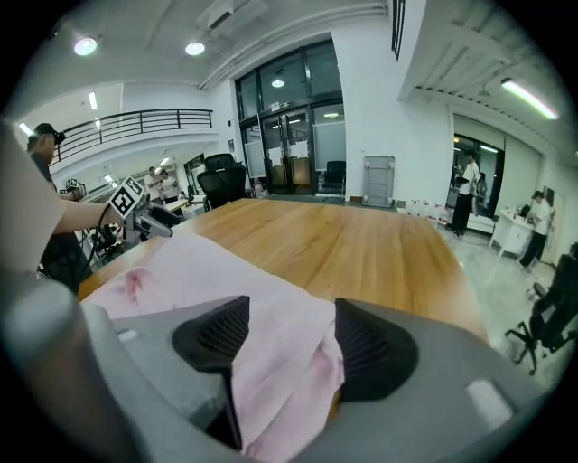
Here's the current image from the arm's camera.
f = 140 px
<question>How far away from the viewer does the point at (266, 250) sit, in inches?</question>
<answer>12.5 inches.</answer>
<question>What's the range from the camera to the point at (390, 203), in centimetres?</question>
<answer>256.8 centimetres.</answer>
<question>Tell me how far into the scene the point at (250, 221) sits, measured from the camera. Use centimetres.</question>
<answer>49.8 centimetres.</answer>
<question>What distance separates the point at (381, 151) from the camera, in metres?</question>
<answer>2.346 metres.</answer>
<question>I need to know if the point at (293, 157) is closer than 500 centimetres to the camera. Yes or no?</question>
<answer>Yes.</answer>
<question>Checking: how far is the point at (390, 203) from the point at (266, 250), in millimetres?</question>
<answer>3256 millimetres.</answer>
